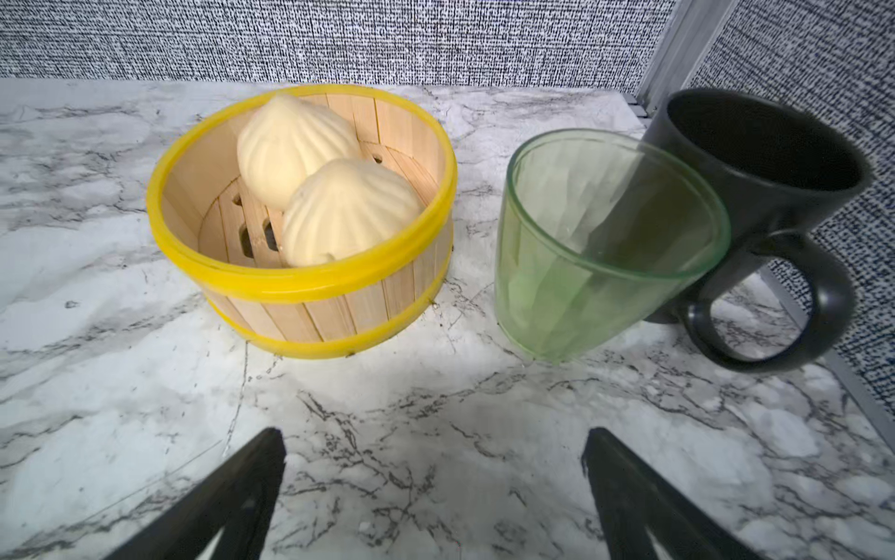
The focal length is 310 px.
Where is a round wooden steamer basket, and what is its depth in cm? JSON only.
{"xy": [327, 310], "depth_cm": 14.6}
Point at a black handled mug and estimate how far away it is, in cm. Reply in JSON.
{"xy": [781, 168], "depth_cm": 16.5}
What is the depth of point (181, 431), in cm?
15.4
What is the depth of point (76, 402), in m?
0.160
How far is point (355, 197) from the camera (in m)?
0.151
